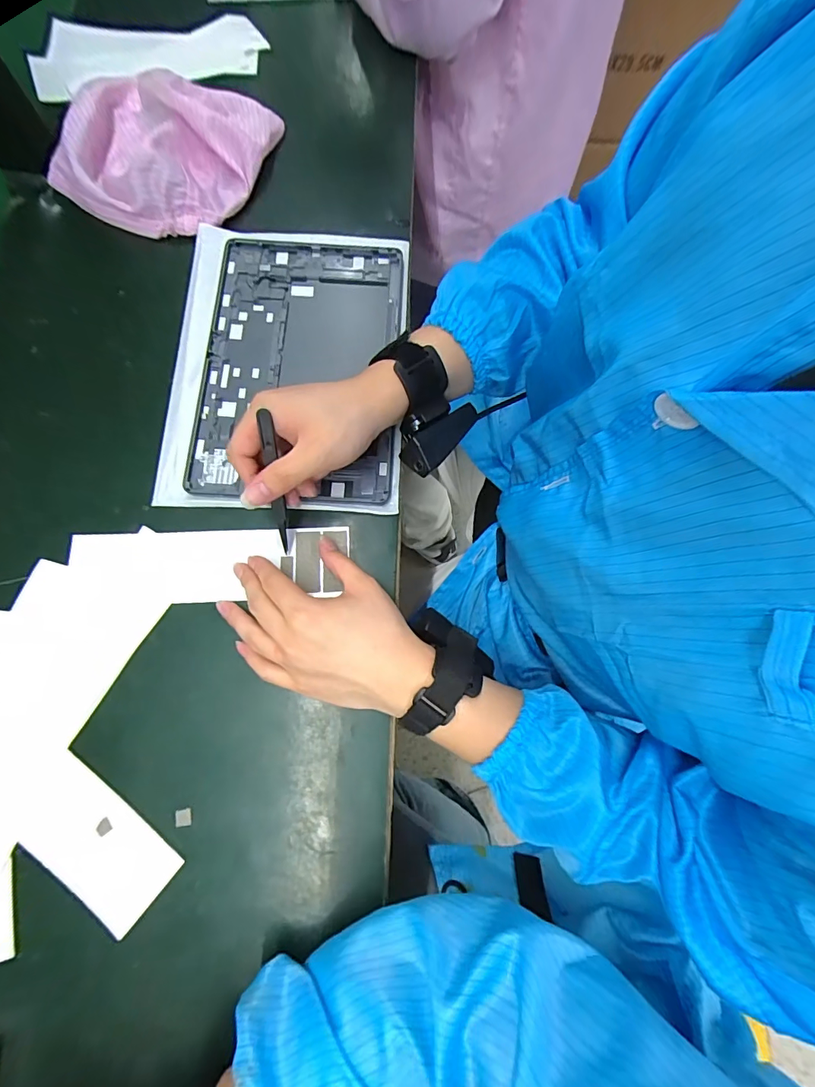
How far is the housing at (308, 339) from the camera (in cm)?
39.3
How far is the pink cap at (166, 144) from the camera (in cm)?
43.4
